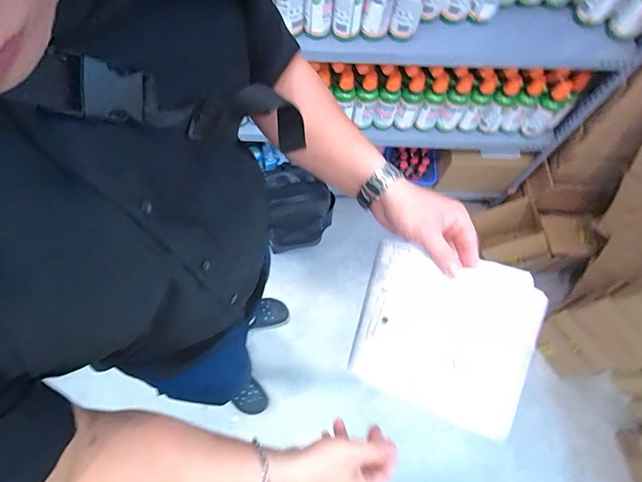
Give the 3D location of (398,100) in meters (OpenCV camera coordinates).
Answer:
(0.232, -0.426, 1.101)

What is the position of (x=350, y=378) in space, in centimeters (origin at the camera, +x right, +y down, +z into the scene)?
(10.1, 48.9, 126.7)

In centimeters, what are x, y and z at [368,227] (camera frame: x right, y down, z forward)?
(18.7, -5.3, 145.0)

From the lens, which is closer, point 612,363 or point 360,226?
point 612,363

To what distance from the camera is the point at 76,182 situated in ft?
0.564

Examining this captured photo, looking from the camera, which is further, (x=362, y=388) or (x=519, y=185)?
(x=519, y=185)

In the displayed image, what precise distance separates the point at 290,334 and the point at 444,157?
0.863 m

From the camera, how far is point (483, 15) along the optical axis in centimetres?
93.6

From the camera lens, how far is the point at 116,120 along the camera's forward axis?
0.184 metres

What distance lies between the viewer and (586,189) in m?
1.219

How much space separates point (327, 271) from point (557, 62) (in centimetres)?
96.0

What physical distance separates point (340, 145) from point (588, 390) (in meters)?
1.368

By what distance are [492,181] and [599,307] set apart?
623 millimetres

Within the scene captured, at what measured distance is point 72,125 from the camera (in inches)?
6.53

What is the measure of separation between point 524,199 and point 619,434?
0.827 meters

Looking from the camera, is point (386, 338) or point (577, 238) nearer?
point (386, 338)

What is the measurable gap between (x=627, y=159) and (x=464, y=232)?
1.010 m

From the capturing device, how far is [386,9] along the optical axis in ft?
2.773

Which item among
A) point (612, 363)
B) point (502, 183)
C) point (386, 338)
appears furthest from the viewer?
point (502, 183)

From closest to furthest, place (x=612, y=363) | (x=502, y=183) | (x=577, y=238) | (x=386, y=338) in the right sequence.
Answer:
(x=386, y=338) → (x=612, y=363) → (x=577, y=238) → (x=502, y=183)

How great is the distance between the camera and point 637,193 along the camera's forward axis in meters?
1.082

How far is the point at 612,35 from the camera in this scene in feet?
3.044

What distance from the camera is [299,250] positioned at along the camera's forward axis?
1.475 metres
